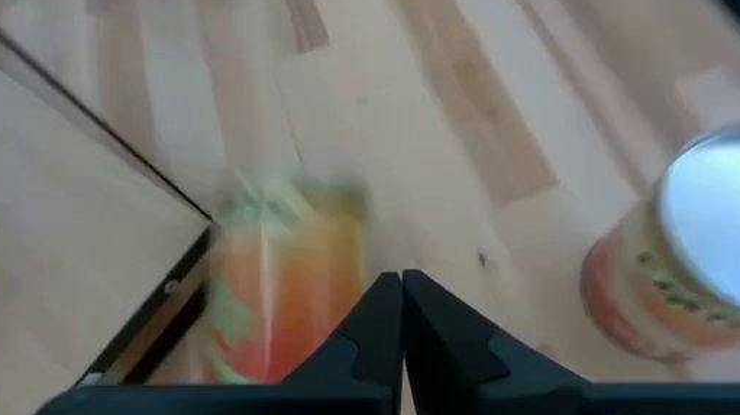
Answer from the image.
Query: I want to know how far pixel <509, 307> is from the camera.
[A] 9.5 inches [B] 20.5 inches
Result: A
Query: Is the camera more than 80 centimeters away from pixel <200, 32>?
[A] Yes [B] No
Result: B
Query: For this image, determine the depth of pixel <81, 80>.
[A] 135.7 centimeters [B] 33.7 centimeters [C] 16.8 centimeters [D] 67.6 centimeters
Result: B
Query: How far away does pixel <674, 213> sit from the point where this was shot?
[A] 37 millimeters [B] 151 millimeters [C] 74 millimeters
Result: B
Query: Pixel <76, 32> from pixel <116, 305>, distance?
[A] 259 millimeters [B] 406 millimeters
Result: A
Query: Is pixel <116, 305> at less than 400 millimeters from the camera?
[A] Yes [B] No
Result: A
